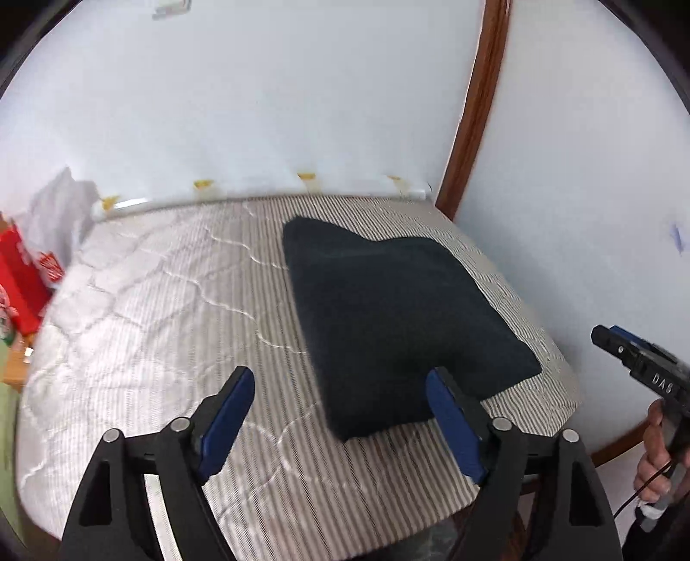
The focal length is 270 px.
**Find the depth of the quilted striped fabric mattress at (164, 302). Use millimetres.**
approximately 299 millimeters

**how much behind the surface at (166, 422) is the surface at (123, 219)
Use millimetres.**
approximately 221 millimeters

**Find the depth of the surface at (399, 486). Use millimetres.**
approximately 192 millimeters

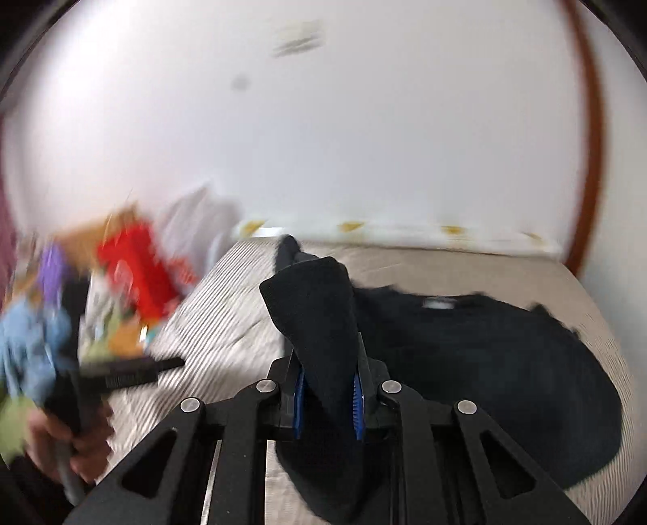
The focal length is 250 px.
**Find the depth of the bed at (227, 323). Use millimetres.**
approximately 360 millimeters

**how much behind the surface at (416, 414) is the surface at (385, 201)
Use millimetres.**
approximately 470 millimeters

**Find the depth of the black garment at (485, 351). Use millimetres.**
approximately 250 millimeters

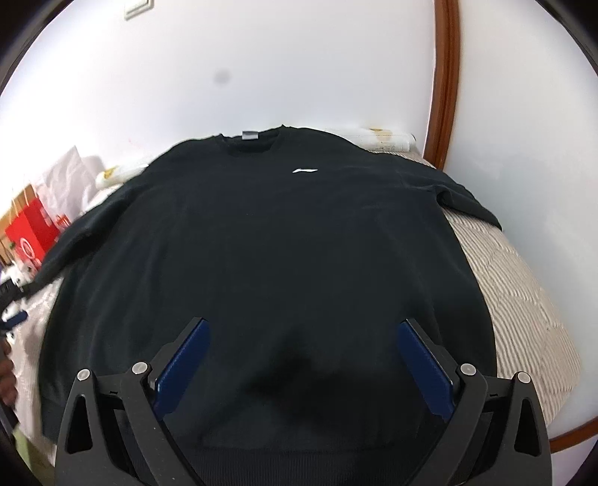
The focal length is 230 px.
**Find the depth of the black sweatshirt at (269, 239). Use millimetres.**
approximately 261 millimeters

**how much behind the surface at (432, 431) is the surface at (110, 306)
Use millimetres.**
approximately 76 millimeters

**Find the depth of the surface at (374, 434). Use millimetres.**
approximately 115 millimeters

